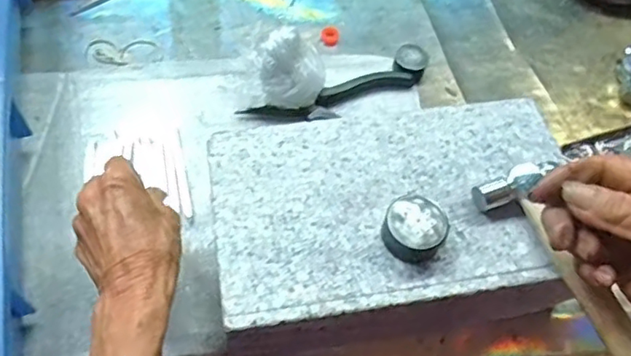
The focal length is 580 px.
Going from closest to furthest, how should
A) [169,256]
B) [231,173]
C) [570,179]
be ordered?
1. [570,179]
2. [169,256]
3. [231,173]

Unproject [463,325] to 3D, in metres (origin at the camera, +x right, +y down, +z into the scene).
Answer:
(0.107, 0.107, 0.422)

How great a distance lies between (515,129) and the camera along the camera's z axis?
42.5 centimetres

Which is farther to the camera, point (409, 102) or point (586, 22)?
point (586, 22)

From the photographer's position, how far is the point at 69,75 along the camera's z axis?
0.529 meters

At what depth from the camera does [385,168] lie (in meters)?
0.399

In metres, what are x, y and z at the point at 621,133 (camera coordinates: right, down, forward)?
(0.275, -0.040, 0.524)

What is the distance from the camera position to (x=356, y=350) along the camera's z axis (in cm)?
42.2

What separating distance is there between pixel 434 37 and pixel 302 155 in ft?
0.820

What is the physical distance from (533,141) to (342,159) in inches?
5.53

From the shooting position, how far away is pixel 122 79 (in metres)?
0.527

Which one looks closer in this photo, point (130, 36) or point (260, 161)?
point (260, 161)

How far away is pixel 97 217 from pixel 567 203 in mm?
272

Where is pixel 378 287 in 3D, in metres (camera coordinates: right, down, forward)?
(0.038, 0.066, 0.354)

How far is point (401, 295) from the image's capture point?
0.353 meters

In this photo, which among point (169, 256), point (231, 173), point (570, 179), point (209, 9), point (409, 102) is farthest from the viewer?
point (209, 9)

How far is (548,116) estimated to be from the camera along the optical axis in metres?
0.537

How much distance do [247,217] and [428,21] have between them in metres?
0.325

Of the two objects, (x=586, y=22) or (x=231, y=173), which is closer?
(x=231, y=173)

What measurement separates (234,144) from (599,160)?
0.747ft

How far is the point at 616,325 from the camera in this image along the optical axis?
1.110 feet

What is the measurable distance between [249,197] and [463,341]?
0.621 feet

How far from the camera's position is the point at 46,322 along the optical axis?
1.333 feet
